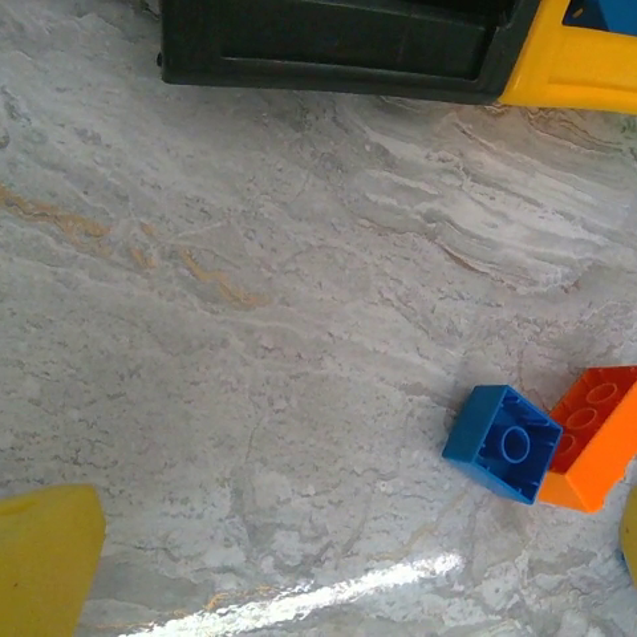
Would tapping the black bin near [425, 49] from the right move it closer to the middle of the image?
Yes
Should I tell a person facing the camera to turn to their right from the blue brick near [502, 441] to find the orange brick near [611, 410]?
No
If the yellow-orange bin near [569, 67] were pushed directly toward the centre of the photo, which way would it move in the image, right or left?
Left
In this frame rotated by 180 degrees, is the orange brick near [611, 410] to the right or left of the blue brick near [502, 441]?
Left
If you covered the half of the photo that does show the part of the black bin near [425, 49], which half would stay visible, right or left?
Left
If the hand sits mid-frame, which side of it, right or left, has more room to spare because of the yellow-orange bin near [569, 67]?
Left
